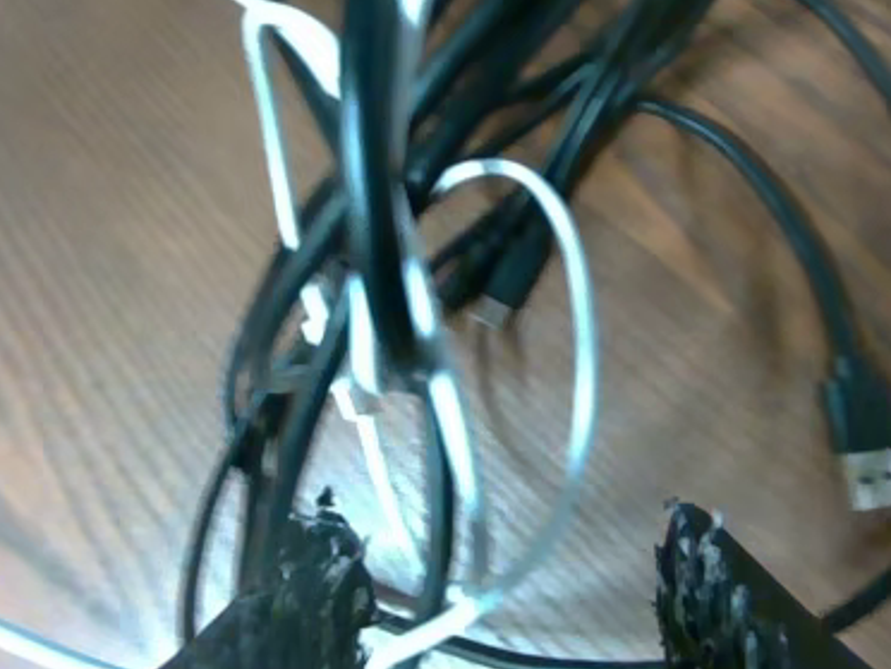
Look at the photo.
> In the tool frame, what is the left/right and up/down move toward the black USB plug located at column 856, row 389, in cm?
Aligning the claw with the black USB plug located at column 856, row 389 in the tool frame takes 8.4 centimetres to the right and 2.4 centimetres down.
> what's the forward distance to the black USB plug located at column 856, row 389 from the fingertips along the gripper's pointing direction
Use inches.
The black USB plug located at column 856, row 389: 3.4 inches.
